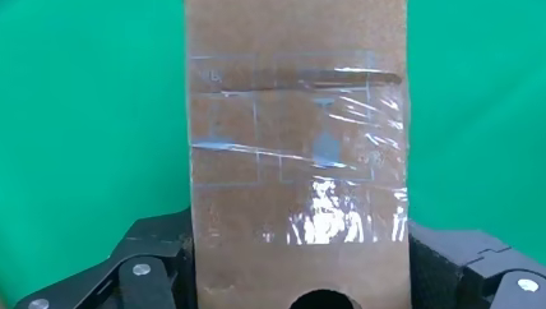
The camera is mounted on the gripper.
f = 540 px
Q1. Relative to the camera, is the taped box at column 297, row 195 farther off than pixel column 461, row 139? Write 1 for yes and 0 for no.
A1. 0

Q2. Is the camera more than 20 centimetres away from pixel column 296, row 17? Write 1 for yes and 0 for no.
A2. 0

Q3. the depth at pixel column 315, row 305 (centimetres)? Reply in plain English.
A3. From the lens, pixel column 315, row 305 is about 13.7 centimetres away.

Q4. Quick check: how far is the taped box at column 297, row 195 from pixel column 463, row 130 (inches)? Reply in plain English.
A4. The straight-line distance between the taped box at column 297, row 195 and pixel column 463, row 130 is 7.5 inches.

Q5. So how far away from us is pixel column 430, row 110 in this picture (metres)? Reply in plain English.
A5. Pixel column 430, row 110 appears at a camera distance of 0.297 metres.

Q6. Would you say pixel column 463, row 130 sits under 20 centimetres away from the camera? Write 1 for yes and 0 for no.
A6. 0

